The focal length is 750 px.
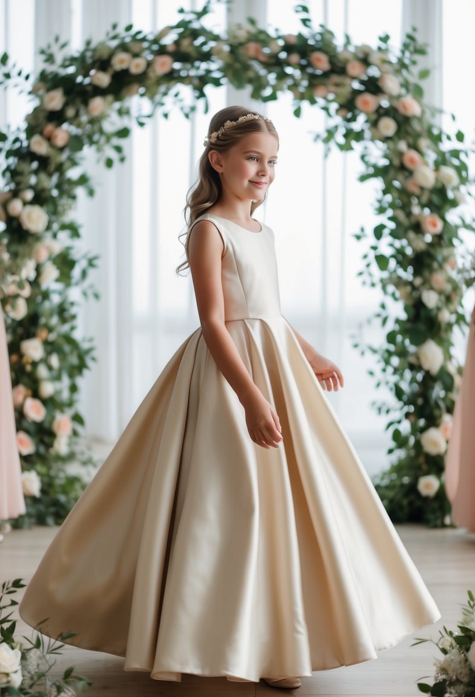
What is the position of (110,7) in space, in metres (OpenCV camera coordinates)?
(-0.83, -2.22, 4.90)

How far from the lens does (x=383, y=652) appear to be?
2.28 meters

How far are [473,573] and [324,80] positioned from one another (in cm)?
224

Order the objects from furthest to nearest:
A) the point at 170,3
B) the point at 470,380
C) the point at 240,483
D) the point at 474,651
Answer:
the point at 170,3 > the point at 470,380 > the point at 240,483 > the point at 474,651

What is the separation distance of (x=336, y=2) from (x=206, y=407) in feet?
12.0

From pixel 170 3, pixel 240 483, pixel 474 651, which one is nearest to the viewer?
pixel 474 651

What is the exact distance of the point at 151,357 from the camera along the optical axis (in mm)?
5170

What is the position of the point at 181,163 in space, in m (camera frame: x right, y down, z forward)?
(-0.37, -1.23, 5.00)

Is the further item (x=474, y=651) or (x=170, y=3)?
(x=170, y=3)

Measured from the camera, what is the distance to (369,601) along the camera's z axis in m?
1.95

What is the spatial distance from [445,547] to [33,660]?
6.99ft

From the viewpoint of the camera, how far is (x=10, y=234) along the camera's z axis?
356 centimetres

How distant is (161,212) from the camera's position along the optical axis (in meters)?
5.10

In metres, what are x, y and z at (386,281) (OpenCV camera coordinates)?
(0.73, -0.33, 3.67)

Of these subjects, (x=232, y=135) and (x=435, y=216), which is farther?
(x=435, y=216)

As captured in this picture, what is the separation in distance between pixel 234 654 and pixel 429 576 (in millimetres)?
1383

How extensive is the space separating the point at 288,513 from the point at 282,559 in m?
0.11

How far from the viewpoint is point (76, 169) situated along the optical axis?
17.0ft

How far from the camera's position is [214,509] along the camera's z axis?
1.86 metres

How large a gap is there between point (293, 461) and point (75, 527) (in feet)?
2.09

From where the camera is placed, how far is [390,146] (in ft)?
11.5

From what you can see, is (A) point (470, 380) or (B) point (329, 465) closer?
(B) point (329, 465)

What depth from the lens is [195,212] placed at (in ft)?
7.11
